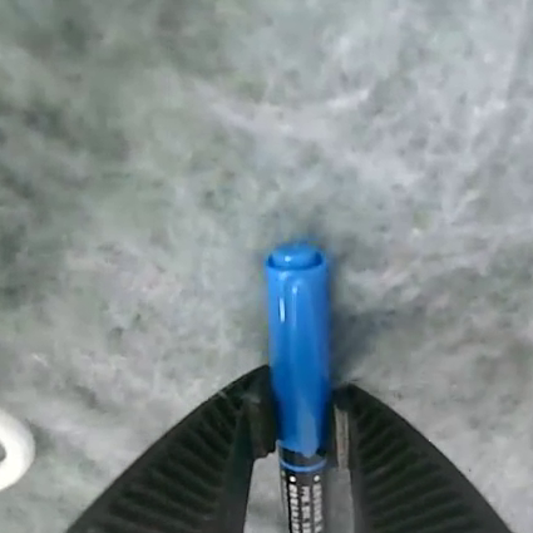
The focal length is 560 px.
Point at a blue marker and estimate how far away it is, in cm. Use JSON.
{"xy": [296, 269], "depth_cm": 10.5}
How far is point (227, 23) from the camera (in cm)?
9.1
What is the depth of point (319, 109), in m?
0.10
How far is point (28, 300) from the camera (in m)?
0.11
